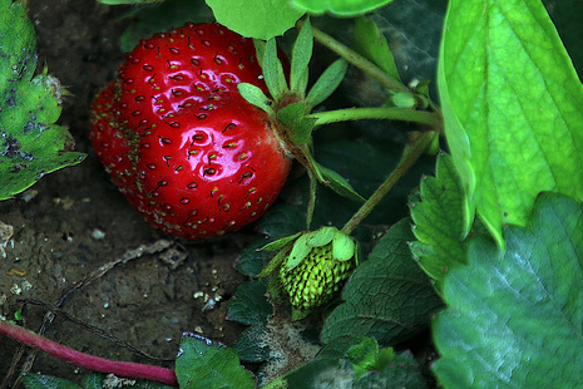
- Along the viewing direction, how far away is the green sepal at (301, 60)?
- 0.163 m
- Depth estimate for the green leaf at (510, 95), please.
- 0.144 m
- does the strawberry stem at (378, 114) sit further than 0.29 m away from the lens
- No
- What's the distance to the ripe red strawberry at (191, 132) from the camera position?
- 0.166 m
